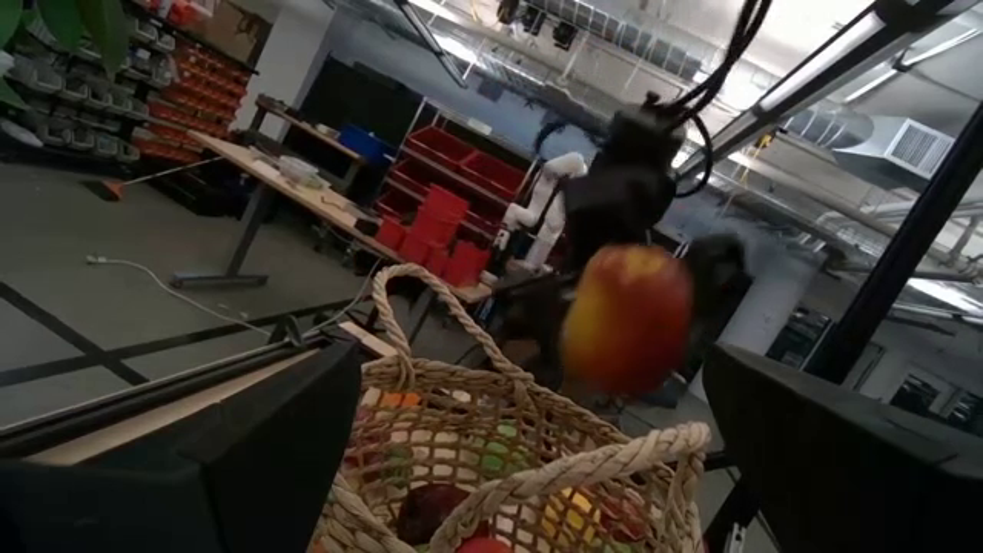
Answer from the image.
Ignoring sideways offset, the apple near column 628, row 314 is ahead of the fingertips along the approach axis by 0.160 m.
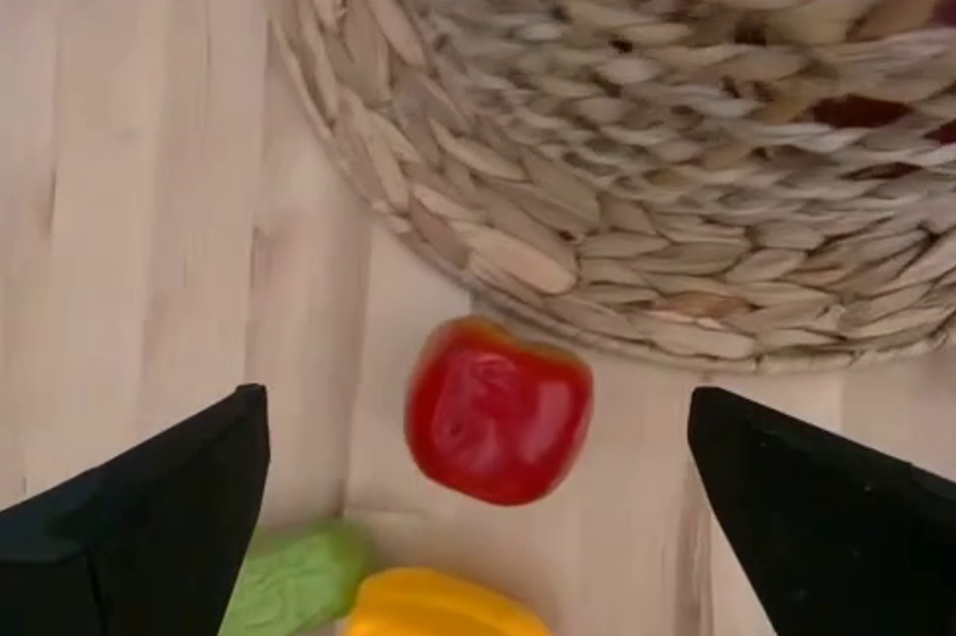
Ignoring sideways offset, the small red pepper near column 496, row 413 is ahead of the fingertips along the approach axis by 0.080 m.
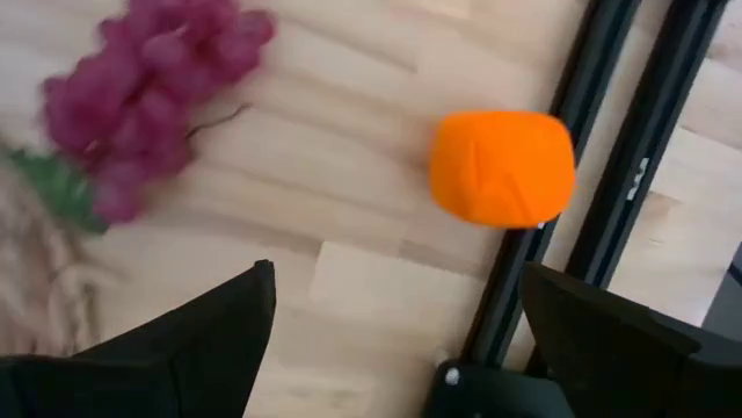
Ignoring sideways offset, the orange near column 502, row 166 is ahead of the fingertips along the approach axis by 0.075 m.
